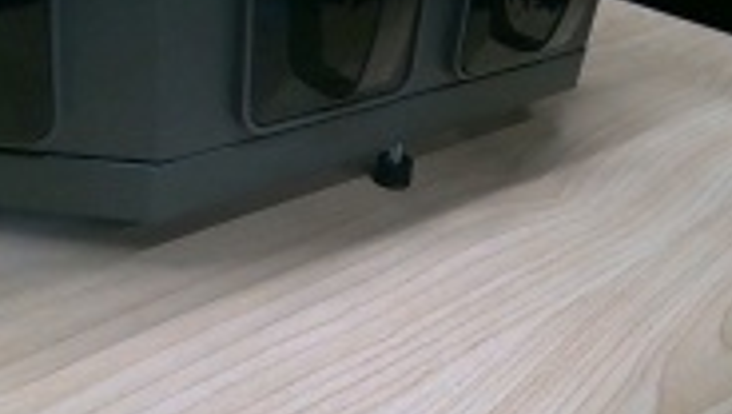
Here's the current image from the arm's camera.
Prompt: Checking: how far is point (248, 29) from my camera right now?
(A) 492 mm
(B) 278 mm
(C) 157 mm
(D) 89 mm
Response: B

Prompt: Checking: how far is point (85, 364) from my camera right now?
(A) 404 mm
(B) 242 mm
(C) 1124 mm
(D) 674 mm
Response: B

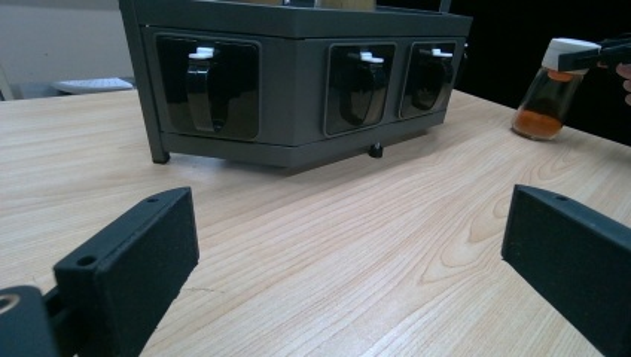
Prompt: Checking: how far is point (360, 296) from my camera right now?
(A) 143 mm
(B) 210 mm
Response: B

Prompt: Checking: how far is point (167, 159) from my camera right now?
(A) 162 mm
(B) 327 mm
Response: B

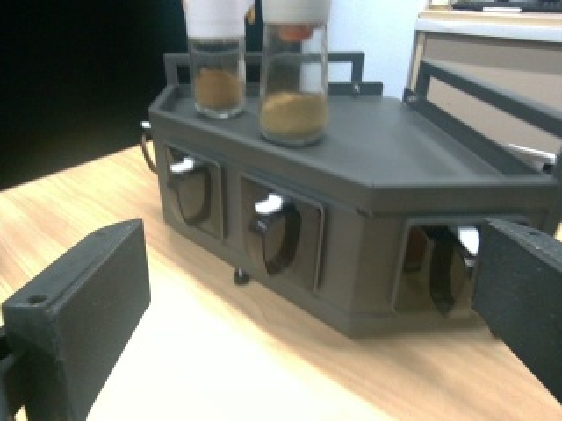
Prompt: Checking: how far is point (69, 369) from my camera right now?
(A) 97 mm
(B) 64 mm
(C) 42 mm
Response: B

Prompt: Checking: how far is point (27, 230) from my camera right now?
(A) 962 mm
(B) 114 mm
(C) 232 mm
(D) 472 mm
Response: D

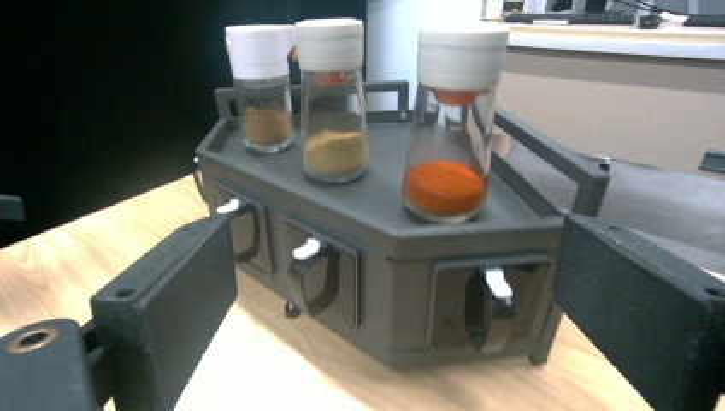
Prompt: Checking: how far is point (347, 254) from my camera right now?
(A) 266 mm
(B) 144 mm
Response: A

Prompt: Checking: how far is point (430, 329) from my camera right now?
(A) 273 mm
(B) 135 mm
Response: A

